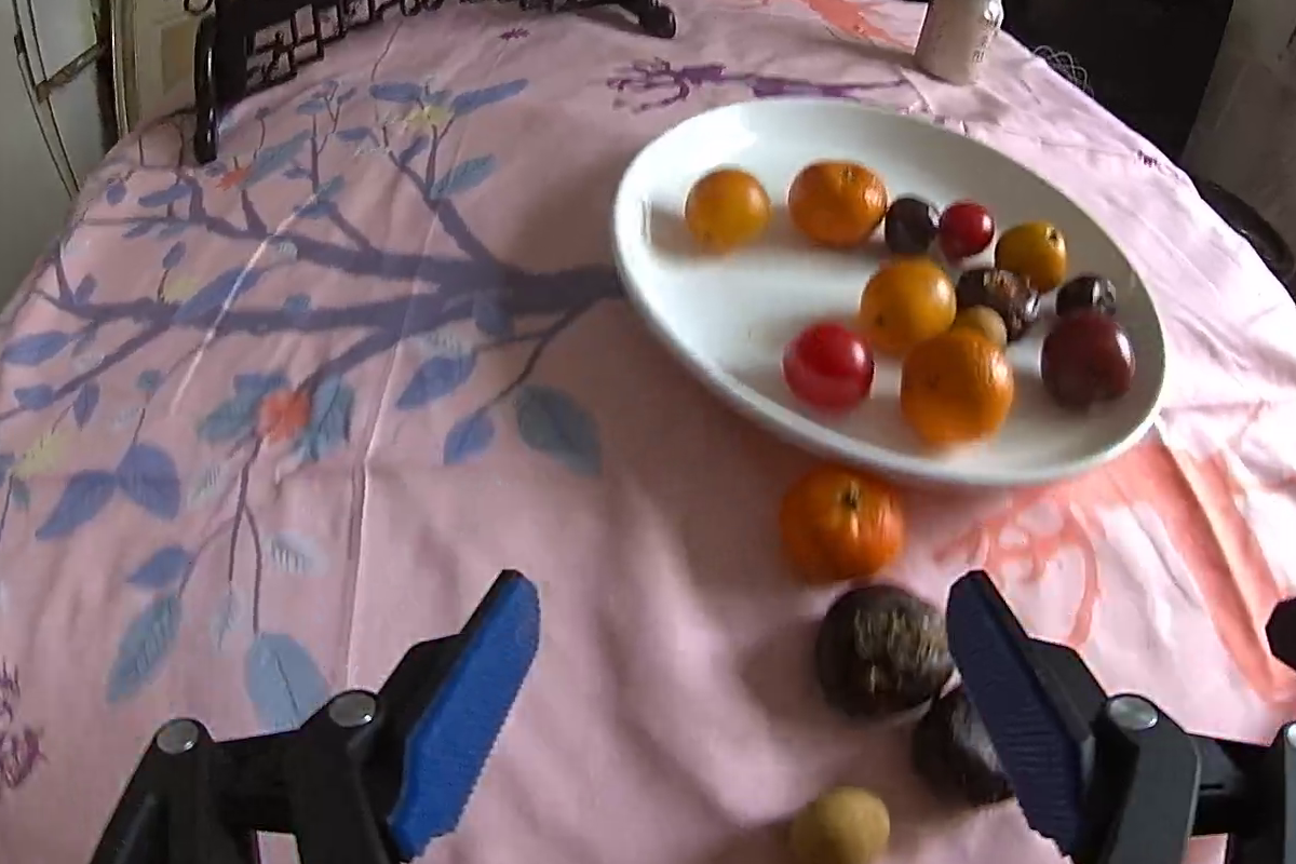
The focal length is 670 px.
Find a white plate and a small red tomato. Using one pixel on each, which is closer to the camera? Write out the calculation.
White plate: at (730, 313), depth ≈ 26.5 cm
Small red tomato: at (826, 367), depth ≈ 21.9 cm
Depths: 21.9 < 26.5
Closer: small red tomato
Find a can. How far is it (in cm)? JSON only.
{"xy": [964, 12], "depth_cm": 46.1}
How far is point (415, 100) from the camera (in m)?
0.367
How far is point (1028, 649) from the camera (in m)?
0.087
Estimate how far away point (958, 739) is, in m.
0.153
